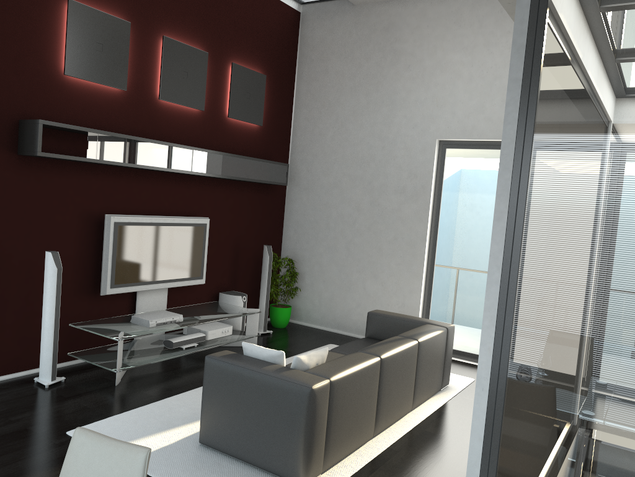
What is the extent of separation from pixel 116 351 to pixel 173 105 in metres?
2.73

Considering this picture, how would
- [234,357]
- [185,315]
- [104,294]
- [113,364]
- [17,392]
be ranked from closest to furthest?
[234,357] → [17,392] → [113,364] → [104,294] → [185,315]

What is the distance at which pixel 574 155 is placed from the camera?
191cm

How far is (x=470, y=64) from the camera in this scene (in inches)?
262

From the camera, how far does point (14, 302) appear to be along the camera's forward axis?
192 inches

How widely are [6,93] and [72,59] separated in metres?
0.70

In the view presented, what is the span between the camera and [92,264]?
551cm

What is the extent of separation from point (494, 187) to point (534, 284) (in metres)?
4.89

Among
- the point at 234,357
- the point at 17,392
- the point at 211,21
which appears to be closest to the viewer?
the point at 234,357

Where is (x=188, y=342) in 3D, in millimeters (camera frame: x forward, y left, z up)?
(5832, 1365, -1102)

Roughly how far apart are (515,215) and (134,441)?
10.3 ft

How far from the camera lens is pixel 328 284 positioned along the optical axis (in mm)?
7773

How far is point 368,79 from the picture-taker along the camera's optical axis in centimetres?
740

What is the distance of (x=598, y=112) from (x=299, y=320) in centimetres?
650

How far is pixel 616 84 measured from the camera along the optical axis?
6.02 feet

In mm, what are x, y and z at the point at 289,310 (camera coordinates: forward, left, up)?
(7655, 393, -997)

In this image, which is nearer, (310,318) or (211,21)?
(211,21)

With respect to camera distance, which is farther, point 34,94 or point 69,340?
point 69,340

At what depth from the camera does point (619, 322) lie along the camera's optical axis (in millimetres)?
1839

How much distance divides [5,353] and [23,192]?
56.3 inches

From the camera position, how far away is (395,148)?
23.6ft

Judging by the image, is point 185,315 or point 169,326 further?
point 185,315

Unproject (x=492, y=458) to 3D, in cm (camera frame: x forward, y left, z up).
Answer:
(206, -66, -83)
